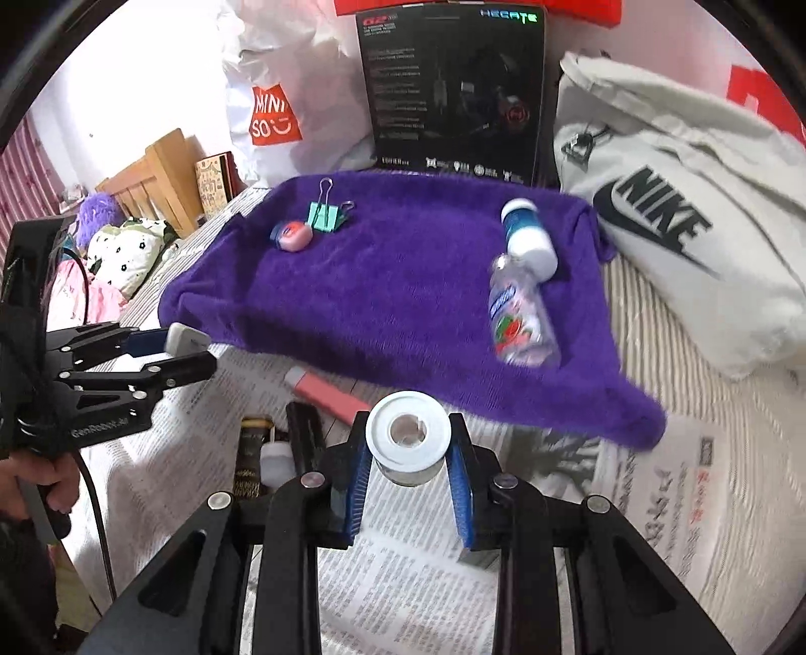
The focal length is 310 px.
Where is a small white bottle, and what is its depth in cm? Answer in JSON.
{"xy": [527, 237], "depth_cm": 21.0}
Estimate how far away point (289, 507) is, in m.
0.064
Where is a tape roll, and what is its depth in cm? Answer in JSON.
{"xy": [407, 426], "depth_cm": 10.2}
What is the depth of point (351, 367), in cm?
18.8
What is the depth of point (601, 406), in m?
0.141
